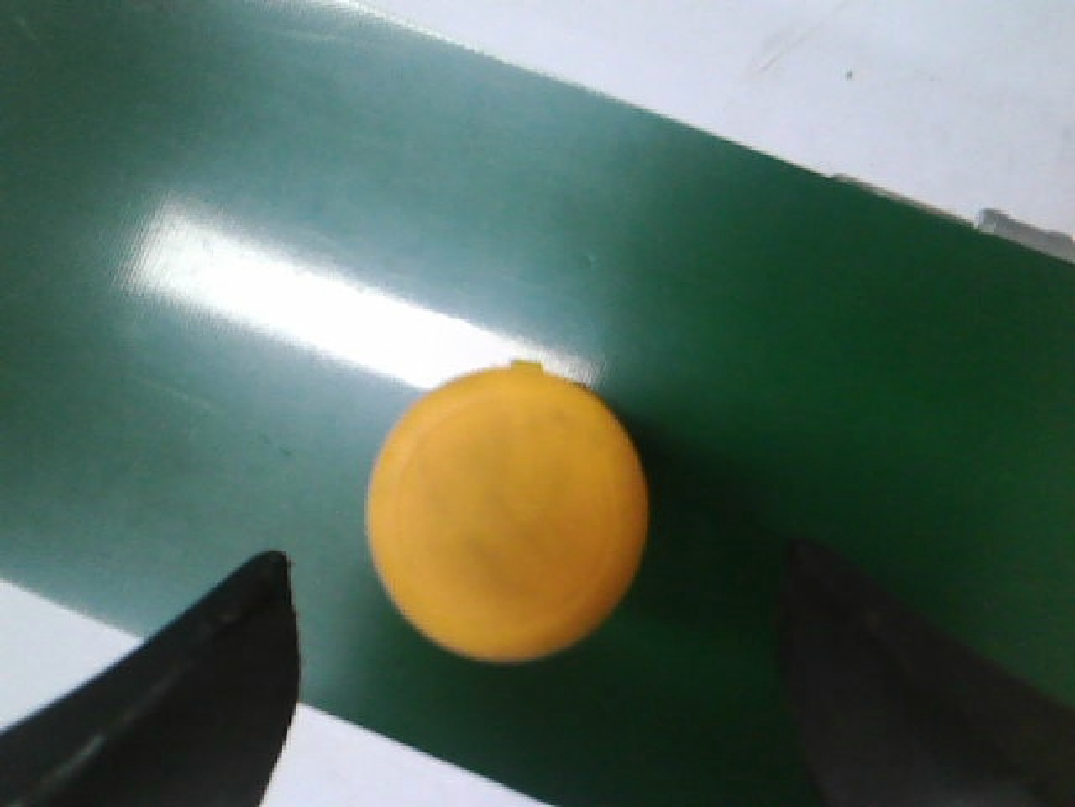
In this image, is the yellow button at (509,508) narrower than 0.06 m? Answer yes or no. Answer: Yes.
